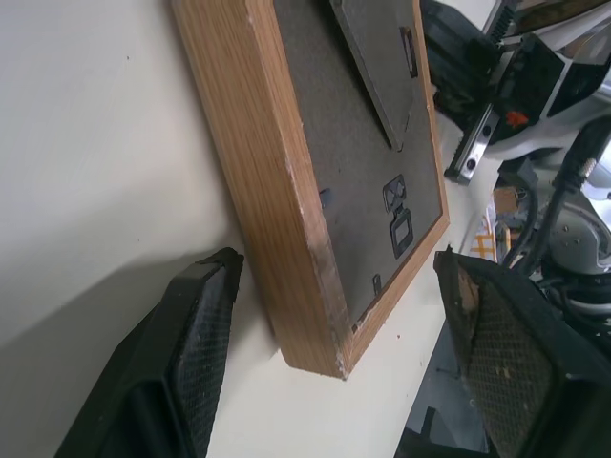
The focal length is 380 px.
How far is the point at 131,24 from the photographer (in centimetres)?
8.2

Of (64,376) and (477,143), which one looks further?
(477,143)

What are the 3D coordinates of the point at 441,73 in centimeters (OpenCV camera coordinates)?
(7.3, -8.5, 20.2)

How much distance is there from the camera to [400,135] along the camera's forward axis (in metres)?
0.142

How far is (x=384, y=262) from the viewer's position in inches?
5.15

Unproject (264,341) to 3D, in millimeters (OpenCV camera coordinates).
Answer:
(-13, 34, 114)

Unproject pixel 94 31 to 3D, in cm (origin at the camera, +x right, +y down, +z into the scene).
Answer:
(-4.3, -4.1, 7.6)

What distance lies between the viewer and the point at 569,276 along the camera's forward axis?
1.070 feet

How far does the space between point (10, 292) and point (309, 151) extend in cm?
6.8

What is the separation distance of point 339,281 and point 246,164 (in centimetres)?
4.0

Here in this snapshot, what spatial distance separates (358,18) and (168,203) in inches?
3.00

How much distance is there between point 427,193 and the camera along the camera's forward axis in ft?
0.566

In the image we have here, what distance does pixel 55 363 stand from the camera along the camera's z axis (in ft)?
0.232

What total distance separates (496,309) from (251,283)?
0.213 ft

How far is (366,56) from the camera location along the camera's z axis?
0.120 meters

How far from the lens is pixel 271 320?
0.112 meters

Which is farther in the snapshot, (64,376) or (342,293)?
(342,293)

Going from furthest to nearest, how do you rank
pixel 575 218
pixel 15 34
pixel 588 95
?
1. pixel 575 218
2. pixel 588 95
3. pixel 15 34

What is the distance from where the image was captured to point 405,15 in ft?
0.470

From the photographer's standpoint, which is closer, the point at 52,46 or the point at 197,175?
the point at 52,46

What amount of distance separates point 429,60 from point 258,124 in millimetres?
149

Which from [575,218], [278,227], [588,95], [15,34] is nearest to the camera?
[15,34]
